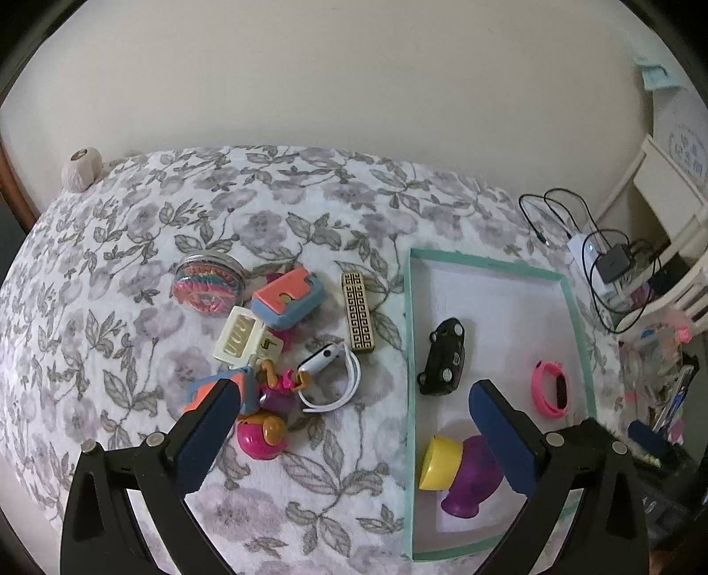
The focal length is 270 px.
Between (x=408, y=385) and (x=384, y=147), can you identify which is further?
(x=384, y=147)

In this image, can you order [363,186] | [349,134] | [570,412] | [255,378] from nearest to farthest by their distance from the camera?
[255,378] → [570,412] → [363,186] → [349,134]

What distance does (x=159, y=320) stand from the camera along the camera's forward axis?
0.241m

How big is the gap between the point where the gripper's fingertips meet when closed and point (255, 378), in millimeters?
106

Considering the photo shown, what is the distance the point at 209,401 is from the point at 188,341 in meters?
0.187

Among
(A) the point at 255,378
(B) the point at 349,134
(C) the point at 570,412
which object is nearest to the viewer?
(A) the point at 255,378

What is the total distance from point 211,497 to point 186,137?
612 millimetres

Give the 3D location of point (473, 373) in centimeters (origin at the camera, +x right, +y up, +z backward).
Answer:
(12.0, -7.0, -24.5)

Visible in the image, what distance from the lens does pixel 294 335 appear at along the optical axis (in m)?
0.251

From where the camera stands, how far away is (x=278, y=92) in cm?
34.5

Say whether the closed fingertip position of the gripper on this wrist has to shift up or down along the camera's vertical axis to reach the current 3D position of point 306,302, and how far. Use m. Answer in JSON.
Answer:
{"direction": "up", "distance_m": 0.036}

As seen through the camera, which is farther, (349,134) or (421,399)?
(349,134)

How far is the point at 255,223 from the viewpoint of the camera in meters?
0.312

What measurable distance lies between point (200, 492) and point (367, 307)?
0.779ft

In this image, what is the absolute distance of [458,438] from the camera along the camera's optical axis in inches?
8.41

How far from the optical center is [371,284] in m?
0.286

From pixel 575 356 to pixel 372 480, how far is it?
287mm

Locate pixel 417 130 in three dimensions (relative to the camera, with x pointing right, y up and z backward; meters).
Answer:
(0.111, 0.296, -0.387)

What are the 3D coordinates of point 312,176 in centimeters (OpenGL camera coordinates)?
(-6.0, 18.9, -36.8)

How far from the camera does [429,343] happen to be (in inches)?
10.14

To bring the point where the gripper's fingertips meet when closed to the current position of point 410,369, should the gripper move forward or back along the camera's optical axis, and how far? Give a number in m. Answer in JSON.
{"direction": "forward", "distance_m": 0.091}

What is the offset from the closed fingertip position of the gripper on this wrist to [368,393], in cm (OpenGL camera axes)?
(1.4, -4.5, -10.2)

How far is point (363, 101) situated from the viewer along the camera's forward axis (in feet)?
1.164

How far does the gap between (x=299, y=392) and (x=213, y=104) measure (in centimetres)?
51.7

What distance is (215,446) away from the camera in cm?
7.9

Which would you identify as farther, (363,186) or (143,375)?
(363,186)

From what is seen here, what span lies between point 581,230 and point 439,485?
624 millimetres
